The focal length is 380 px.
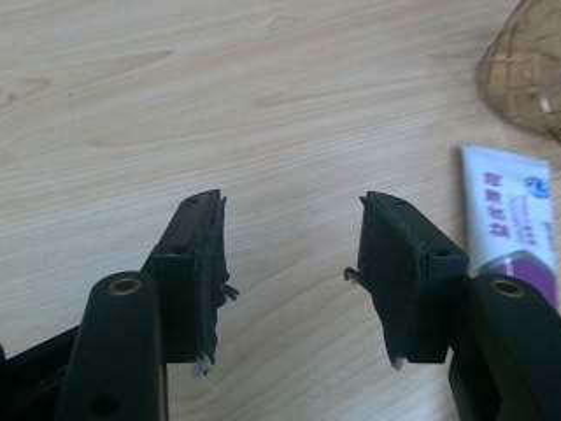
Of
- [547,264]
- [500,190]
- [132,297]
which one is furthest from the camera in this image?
[500,190]

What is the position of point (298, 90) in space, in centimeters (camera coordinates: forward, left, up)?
(22.2, -1.0, 7.0)

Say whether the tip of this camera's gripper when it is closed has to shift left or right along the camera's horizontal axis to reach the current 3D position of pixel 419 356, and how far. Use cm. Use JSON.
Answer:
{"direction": "right", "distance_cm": 2.6}

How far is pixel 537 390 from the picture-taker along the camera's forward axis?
0.050 m

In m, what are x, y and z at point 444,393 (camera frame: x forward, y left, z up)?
(0.160, -0.067, -0.076)

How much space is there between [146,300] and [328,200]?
0.139 m

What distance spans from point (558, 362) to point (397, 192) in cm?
14.9

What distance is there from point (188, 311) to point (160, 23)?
0.721 feet

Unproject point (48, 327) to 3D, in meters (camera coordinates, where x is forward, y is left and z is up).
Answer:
(0.156, 0.099, -0.050)

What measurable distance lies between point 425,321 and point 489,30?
252 mm

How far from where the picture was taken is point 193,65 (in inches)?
8.76

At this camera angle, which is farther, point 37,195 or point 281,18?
point 281,18

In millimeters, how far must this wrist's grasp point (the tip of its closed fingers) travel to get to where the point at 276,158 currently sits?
94

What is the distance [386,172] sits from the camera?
0.666ft

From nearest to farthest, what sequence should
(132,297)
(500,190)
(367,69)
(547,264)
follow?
(132,297), (547,264), (500,190), (367,69)

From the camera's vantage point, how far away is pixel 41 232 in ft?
0.564

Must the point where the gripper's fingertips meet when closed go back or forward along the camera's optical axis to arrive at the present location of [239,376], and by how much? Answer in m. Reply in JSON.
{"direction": "forward", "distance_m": 0.041}

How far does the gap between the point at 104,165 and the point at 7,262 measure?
2.46 inches

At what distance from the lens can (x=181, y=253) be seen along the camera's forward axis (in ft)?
0.240

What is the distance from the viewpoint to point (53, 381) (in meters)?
0.059

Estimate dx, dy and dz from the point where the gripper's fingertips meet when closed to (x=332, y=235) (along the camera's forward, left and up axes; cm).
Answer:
(7.1, -2.2, -0.5)

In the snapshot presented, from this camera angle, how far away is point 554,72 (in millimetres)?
206

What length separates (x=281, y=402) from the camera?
15.3cm

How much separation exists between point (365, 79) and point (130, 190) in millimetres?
149

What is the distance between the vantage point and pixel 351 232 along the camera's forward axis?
0.613 feet

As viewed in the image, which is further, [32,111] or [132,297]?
[32,111]
